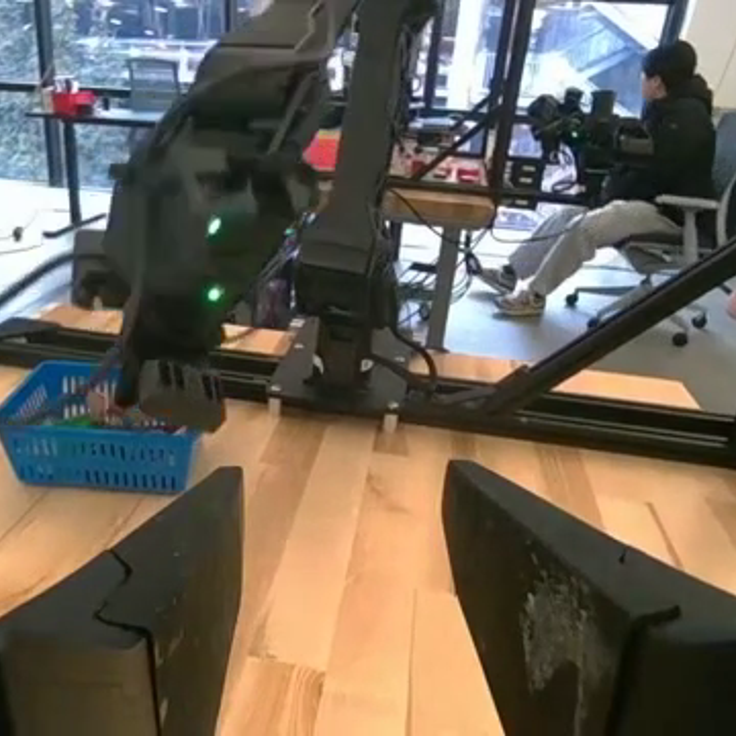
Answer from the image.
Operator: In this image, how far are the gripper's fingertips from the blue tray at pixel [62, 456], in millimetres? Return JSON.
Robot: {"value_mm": 414}
